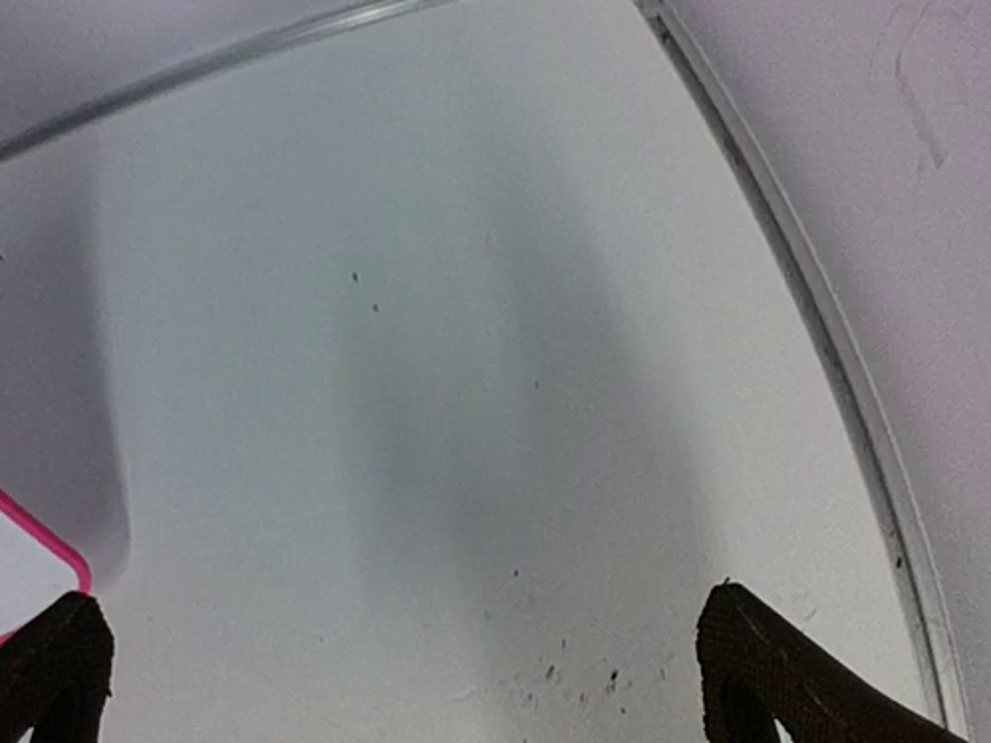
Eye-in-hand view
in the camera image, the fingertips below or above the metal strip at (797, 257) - Below.
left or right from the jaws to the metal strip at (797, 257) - Right.
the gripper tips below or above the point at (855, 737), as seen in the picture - Above.
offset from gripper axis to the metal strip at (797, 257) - 200 mm right / 38 mm down.
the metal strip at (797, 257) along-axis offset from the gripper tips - 226 mm.
